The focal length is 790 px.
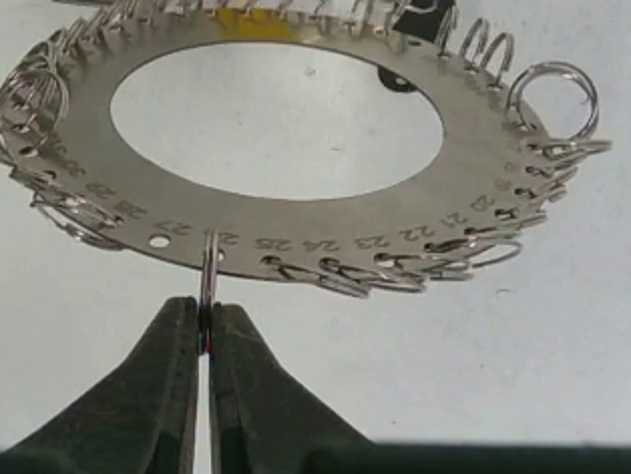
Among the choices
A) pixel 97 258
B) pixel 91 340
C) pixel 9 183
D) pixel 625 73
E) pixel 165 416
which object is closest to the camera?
pixel 165 416

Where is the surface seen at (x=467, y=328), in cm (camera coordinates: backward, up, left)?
(-40.8, -4.5, -7.4)

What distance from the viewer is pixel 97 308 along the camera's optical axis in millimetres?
391

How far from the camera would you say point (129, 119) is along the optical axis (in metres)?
0.319

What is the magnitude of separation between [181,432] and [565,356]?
37.4 cm

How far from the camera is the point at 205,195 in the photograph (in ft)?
0.566

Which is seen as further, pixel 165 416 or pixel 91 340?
pixel 91 340

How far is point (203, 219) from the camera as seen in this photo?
16.3 centimetres

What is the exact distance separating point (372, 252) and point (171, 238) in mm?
39

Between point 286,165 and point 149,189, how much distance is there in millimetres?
170

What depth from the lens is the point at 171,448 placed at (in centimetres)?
7.5

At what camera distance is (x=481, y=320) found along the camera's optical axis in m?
0.405

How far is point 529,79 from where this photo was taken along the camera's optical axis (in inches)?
12.43

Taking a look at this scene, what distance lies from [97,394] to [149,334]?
0.025 metres

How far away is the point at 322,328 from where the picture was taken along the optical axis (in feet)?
1.328

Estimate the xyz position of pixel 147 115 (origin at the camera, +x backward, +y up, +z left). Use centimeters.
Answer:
(-31.8, 5.0, 6.9)

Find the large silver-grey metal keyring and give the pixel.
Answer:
(284, 185)

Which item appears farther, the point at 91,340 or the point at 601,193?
the point at 91,340
